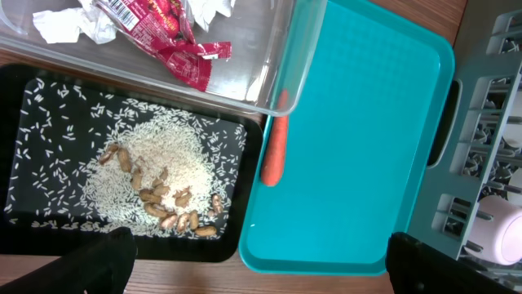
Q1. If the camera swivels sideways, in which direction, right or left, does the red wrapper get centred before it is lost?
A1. left

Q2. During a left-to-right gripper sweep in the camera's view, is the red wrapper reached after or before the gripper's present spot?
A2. before

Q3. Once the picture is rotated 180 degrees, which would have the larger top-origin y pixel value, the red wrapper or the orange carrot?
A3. the red wrapper

